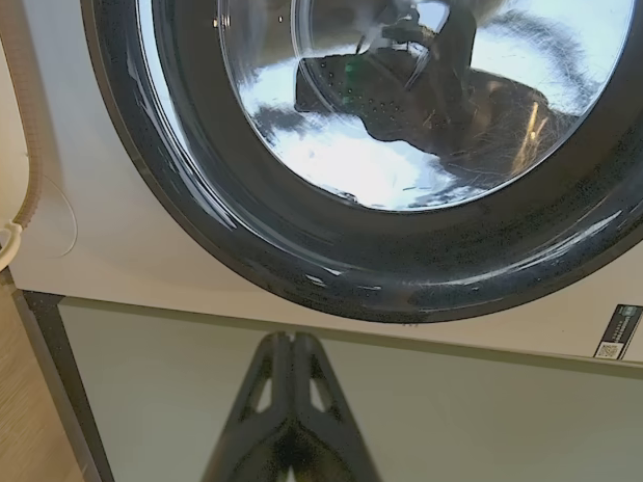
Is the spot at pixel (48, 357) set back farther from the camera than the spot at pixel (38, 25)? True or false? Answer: True
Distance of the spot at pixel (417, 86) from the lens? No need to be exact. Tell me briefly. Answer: I'd estimate 43 centimetres.
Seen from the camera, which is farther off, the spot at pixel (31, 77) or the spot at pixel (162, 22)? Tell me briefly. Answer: My answer is the spot at pixel (31, 77).
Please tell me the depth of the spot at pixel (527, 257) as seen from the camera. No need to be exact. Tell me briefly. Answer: The camera is 43 centimetres from the spot at pixel (527, 257).
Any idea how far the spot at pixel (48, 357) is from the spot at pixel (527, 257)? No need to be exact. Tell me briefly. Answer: 65 centimetres
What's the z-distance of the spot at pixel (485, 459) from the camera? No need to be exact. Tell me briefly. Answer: Its depth is about 60 centimetres.
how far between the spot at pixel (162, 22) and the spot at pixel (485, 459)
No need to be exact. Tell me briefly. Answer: approx 57 centimetres
